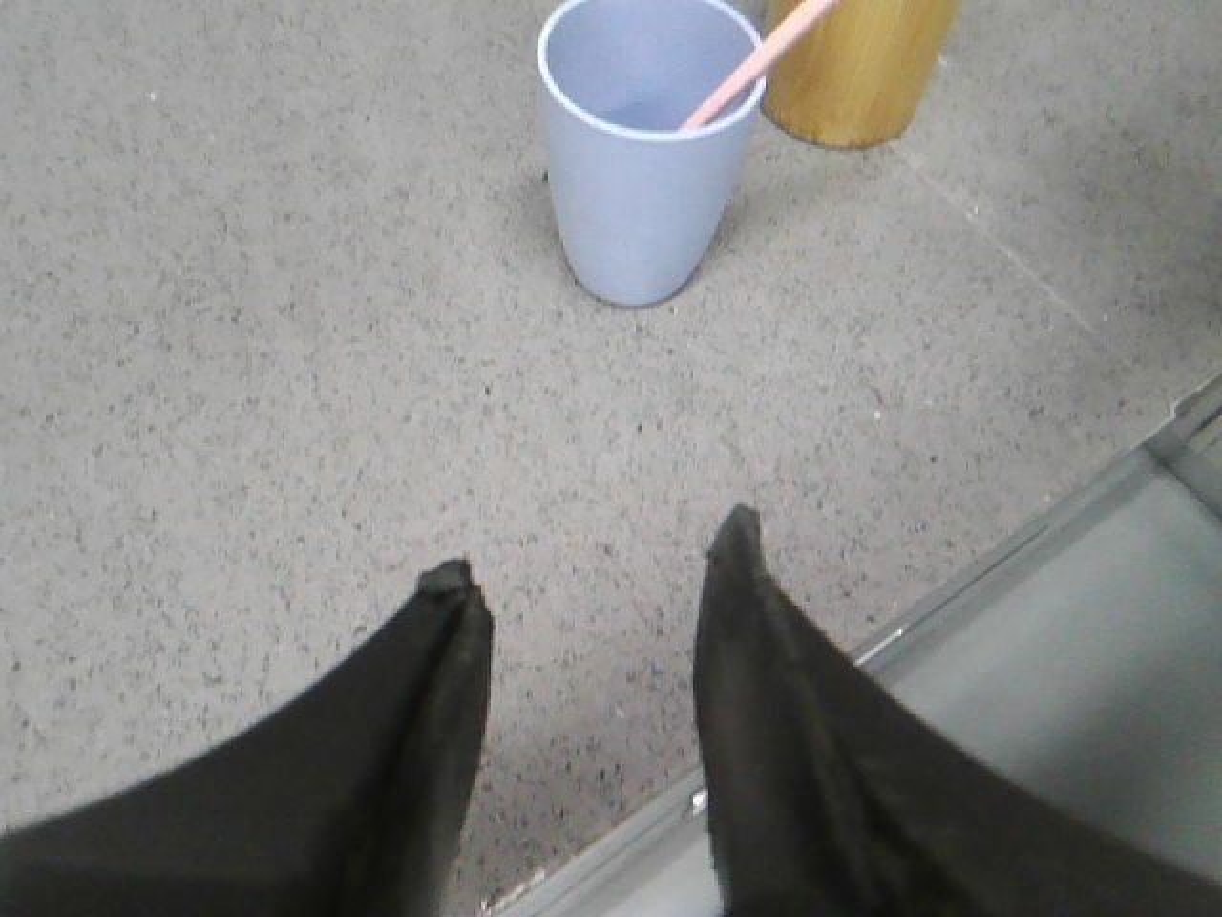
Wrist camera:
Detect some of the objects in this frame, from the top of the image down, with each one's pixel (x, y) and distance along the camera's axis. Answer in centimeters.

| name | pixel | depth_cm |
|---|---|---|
| pink stick | [783, 41] | 29.5 |
| golden brown cup | [860, 77] | 41.6 |
| light blue cup | [640, 199] | 32.3 |

